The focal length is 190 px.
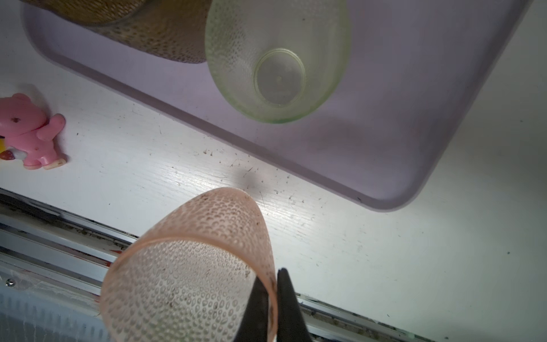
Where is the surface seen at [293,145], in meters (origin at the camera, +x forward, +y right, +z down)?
(0.181, 0.020, -0.020)

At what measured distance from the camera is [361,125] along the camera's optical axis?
174 millimetres

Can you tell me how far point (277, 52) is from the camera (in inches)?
6.54

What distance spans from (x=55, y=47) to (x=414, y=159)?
343 millimetres

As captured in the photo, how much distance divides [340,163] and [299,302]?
169 mm

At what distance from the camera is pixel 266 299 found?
73mm

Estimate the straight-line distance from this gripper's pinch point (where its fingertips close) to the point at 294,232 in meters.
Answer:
0.112

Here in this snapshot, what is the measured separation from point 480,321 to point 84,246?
0.456 m

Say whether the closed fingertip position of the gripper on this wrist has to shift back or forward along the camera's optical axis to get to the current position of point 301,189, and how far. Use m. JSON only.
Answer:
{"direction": "forward", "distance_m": 0.098}

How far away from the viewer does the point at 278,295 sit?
0.246ft

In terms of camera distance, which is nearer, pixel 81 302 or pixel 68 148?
pixel 68 148

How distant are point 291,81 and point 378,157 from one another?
0.337 feet

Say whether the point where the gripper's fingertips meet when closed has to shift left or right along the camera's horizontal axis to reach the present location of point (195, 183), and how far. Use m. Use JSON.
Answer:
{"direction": "left", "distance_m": 0.078}

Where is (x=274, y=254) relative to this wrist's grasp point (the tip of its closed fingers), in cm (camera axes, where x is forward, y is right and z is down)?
(11.5, 0.3, 3.8)

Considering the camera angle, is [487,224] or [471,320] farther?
[471,320]

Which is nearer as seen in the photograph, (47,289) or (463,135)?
(463,135)

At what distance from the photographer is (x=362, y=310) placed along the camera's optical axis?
0.217 m

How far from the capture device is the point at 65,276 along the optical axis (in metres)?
0.233

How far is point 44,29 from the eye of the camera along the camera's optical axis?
0.173 metres

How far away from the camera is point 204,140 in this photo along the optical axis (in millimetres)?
188

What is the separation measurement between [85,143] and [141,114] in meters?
0.069

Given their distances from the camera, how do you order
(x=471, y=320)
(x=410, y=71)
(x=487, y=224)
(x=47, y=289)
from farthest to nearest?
1. (x=47, y=289)
2. (x=471, y=320)
3. (x=487, y=224)
4. (x=410, y=71)

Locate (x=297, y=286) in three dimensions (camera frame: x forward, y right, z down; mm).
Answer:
(217, 28, 126)

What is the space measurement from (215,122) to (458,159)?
8.98 inches

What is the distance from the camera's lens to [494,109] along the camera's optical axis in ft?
0.549

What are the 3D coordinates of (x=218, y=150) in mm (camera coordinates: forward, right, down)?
(190, -54, -16)

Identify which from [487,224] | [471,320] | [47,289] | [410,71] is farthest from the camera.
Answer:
[47,289]
